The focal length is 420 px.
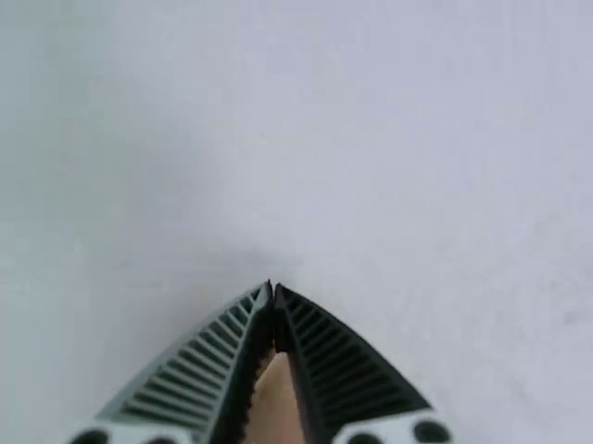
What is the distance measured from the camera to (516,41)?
0.173m

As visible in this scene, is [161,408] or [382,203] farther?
[382,203]

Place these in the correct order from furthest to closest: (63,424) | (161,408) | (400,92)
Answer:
(63,424) → (400,92) → (161,408)

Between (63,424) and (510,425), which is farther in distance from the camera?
(63,424)

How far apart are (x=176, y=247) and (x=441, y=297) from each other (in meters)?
0.137

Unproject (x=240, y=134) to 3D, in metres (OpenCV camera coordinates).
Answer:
(-0.028, -0.043, 0.204)

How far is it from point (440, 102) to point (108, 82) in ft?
0.530

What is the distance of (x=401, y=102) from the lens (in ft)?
0.615

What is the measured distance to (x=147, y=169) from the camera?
0.714 ft

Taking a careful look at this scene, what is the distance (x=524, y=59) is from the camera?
6.84 inches

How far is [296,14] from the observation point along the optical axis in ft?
0.620

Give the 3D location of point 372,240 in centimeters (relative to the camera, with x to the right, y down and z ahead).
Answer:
(3.6, 0.9, 20.1)

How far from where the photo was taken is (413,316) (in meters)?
0.204

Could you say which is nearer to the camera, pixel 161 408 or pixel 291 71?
pixel 161 408

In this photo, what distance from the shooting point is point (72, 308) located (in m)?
0.243

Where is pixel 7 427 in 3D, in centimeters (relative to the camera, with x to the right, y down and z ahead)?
(-18.9, 13.4, 27.1)

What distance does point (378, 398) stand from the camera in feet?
0.287

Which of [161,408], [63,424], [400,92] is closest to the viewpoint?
[161,408]

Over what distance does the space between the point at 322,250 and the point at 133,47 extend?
13.7 centimetres

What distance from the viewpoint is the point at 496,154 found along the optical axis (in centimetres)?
18.3

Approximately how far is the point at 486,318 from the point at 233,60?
0.170m

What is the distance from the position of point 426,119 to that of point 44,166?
0.201m

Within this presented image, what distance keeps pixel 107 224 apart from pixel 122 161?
36 mm
